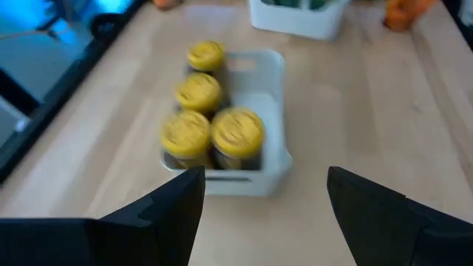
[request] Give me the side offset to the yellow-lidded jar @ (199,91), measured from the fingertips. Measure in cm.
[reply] Maybe 5.3 cm to the left.
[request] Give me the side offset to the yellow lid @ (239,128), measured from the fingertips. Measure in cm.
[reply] Maybe 1.0 cm to the left.
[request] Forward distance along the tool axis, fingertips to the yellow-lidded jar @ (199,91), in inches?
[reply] 6.4 in forward.
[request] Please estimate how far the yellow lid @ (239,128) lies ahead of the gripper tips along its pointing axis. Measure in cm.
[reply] 11.6 cm forward.
